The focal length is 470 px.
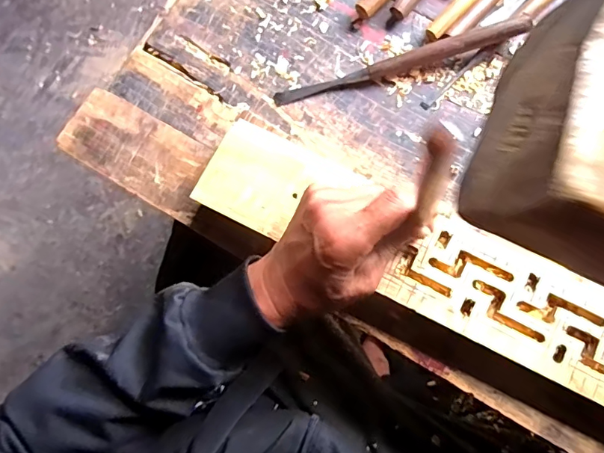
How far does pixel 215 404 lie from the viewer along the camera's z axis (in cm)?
49.6

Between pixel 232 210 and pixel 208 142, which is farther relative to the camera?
pixel 208 142

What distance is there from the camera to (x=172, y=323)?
370mm

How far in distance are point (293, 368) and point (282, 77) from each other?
301mm

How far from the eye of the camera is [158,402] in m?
0.375

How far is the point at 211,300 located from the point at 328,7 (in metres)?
0.303

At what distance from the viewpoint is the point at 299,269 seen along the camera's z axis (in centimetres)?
33.9

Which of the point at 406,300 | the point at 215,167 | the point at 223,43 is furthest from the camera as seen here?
the point at 223,43

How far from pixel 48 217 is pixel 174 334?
0.739 m

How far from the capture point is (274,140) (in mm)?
431

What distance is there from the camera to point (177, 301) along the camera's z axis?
0.386 metres

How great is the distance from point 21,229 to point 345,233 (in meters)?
0.870

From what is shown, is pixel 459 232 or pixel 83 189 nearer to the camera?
pixel 459 232

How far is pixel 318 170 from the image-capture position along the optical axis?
415 millimetres

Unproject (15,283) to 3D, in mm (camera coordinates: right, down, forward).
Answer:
(-512, 96, 980)

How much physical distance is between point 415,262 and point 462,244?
0.139 ft

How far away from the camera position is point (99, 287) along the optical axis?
968 mm

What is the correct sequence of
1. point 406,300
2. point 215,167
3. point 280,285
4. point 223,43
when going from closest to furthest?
1. point 280,285
2. point 406,300
3. point 215,167
4. point 223,43

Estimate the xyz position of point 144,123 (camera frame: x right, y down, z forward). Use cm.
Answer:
(-14.7, -10.0, 47.0)

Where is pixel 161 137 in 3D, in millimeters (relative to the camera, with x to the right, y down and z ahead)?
(-130, -87, 468)

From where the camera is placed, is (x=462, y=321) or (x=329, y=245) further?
(x=462, y=321)

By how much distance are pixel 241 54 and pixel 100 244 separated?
2.047 feet

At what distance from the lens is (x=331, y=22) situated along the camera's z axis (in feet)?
1.510
